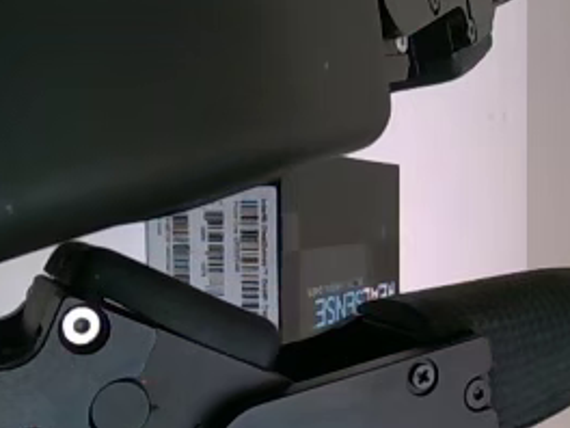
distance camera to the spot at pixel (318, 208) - 0.14 meters
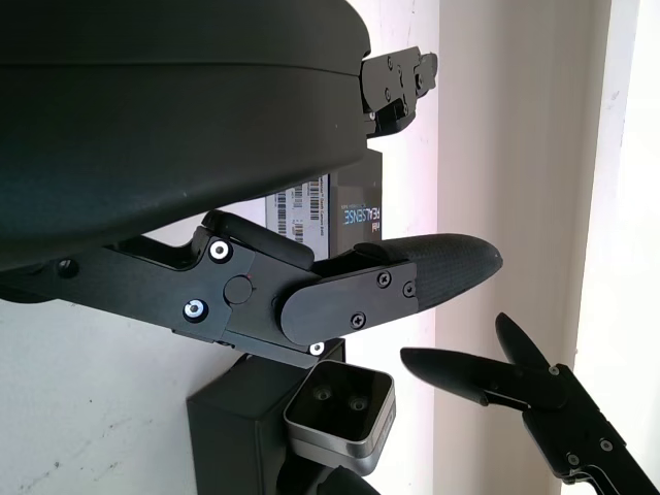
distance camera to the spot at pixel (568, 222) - 0.30 meters
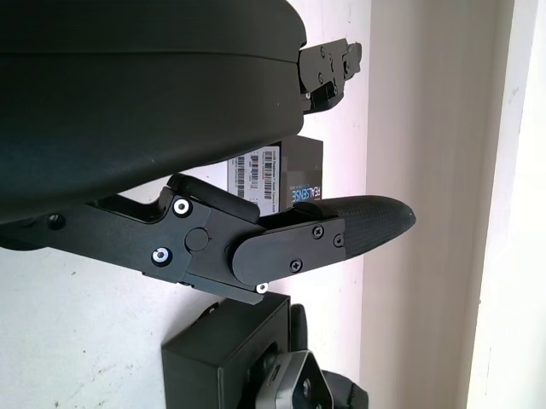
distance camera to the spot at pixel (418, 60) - 0.31 meters
